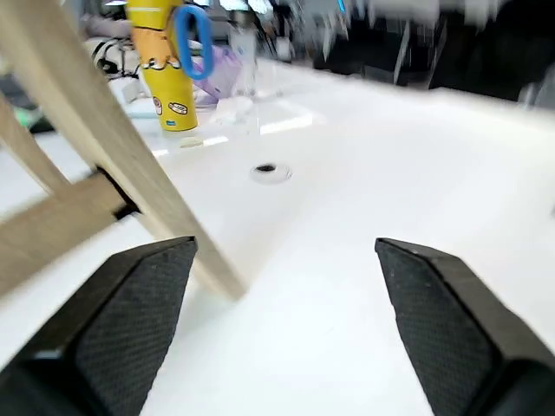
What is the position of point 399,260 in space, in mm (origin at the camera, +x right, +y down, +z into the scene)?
(37, 11, 83)

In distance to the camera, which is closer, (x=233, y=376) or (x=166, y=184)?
(x=166, y=184)

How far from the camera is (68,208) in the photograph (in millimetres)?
109

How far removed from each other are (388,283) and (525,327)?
4.3 cm

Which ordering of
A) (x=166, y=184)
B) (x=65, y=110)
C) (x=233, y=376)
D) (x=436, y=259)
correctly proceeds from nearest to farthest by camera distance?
(x=436, y=259) → (x=65, y=110) → (x=166, y=184) → (x=233, y=376)

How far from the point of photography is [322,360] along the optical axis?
0.171 m

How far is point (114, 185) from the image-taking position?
11.8 centimetres

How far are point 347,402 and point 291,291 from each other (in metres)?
0.082

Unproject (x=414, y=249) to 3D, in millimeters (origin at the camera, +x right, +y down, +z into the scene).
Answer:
(39, 7, 79)

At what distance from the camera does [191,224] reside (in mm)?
141

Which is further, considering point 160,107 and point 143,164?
point 160,107

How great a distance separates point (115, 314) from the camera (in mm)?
57

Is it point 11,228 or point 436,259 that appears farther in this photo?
point 11,228

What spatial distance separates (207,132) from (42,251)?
0.432 m

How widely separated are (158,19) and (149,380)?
1.646ft

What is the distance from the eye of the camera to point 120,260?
6.8cm

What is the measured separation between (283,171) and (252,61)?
0.456 meters

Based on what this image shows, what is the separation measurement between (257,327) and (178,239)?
11.9 cm

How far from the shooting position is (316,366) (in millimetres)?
169

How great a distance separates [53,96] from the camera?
0.307 feet

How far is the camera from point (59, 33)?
0.270 feet

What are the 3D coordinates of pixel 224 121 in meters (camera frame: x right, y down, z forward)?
(-0.121, -0.215, 0.538)

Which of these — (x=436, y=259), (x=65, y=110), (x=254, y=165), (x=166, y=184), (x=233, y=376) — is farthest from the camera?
(x=254, y=165)
